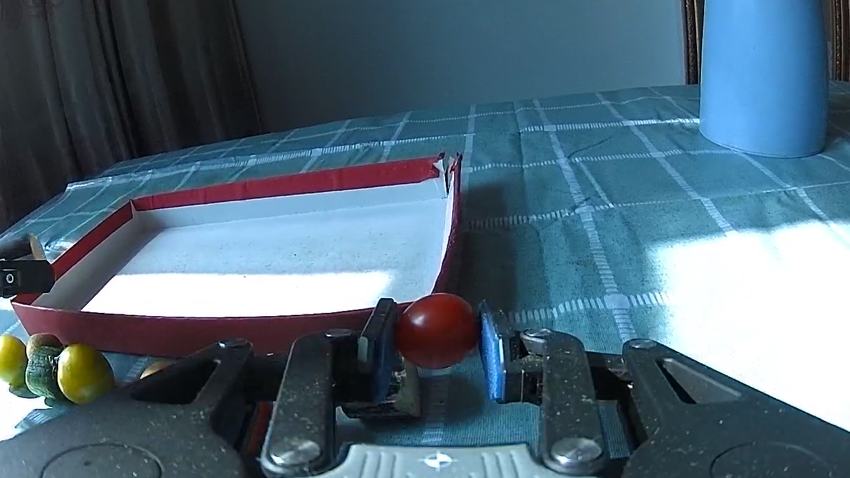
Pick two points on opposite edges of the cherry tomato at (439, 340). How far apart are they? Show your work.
True span ≈ 2.1 cm
Opposite edges: (422, 298), (450, 365)
Span in the image = √((450 − 422)² + (365 − 298)²) = 73 px
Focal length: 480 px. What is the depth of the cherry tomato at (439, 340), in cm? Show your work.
Depth = focal length × true span / span in the image = 480 × 2.1 / 73 = 13.8 cm
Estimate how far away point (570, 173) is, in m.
0.397
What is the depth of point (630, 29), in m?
0.979
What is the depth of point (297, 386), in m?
0.074
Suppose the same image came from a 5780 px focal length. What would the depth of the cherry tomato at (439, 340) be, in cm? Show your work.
Depth = focal length × true span / span in the image = 5780 × 2.1 / 73 = 166.3 cm
